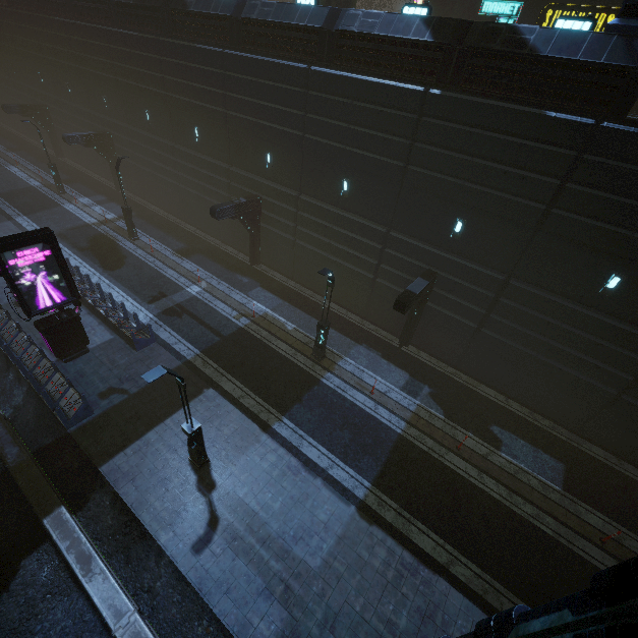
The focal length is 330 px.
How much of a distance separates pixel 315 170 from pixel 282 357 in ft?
33.9

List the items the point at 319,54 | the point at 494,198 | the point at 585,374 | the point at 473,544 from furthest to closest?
1. the point at 319,54
2. the point at 585,374
3. the point at 494,198
4. the point at 473,544

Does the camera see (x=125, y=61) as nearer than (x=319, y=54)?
No

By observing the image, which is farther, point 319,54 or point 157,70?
point 157,70

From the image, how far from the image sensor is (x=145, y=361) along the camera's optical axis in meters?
15.7

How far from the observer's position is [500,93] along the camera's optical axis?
12.6 meters

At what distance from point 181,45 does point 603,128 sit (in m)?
21.8

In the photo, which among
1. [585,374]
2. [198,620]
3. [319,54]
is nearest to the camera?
[198,620]

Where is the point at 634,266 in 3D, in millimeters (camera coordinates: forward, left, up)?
(11719, -11318, 1898)

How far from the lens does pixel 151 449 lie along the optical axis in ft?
41.1

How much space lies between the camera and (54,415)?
13218 millimetres

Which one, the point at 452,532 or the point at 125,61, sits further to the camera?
the point at 125,61

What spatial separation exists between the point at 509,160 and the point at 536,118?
4.69 feet

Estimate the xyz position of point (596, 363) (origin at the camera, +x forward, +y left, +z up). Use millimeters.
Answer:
(13670, -11646, -1879)

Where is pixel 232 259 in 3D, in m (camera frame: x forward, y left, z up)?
(23.93, 6.36, 4.33)

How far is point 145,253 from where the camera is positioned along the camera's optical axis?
75.8 feet

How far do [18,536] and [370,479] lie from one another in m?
12.3

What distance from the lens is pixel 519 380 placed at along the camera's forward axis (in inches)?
639

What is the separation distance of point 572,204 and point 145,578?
19236 mm

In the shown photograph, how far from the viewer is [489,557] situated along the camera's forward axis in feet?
36.6

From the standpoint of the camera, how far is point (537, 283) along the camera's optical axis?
45.3ft

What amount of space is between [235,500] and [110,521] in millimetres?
4302

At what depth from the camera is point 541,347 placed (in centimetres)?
1469
